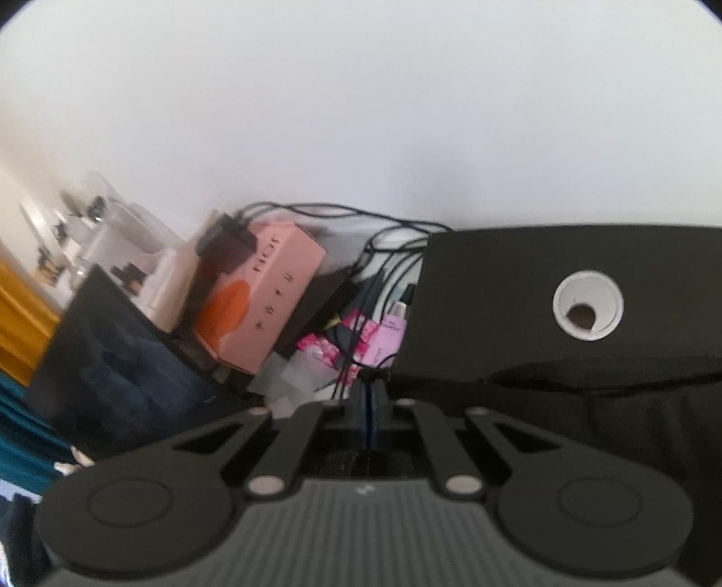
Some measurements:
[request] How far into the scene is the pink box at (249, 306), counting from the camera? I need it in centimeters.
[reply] 36 centimeters.
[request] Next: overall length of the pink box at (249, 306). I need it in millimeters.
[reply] 177 millimeters.
